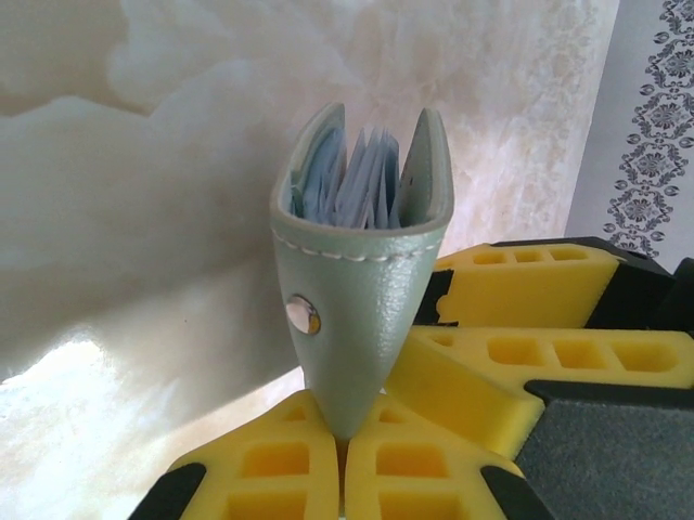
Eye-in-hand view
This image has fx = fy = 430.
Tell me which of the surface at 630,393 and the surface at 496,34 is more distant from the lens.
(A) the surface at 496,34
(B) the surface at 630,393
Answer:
A
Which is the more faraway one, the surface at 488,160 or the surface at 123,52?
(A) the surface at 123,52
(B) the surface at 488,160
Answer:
B
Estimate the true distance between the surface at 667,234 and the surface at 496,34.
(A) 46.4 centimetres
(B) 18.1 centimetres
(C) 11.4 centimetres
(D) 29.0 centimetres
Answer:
A
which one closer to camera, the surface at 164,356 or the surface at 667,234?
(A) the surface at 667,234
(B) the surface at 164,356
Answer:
B
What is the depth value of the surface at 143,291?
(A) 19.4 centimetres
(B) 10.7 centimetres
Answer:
B
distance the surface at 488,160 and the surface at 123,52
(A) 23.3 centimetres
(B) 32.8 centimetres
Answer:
A
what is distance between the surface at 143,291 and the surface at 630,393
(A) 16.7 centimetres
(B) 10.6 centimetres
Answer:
B
